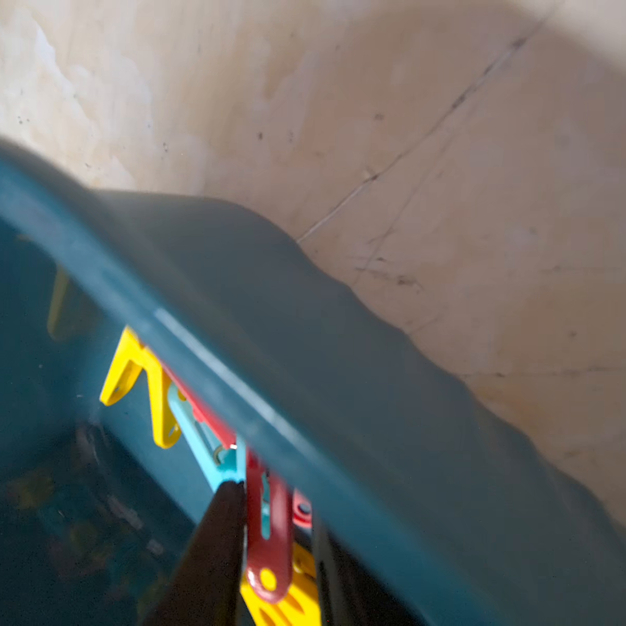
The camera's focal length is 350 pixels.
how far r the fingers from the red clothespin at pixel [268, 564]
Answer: I'd put it at 1.2cm.
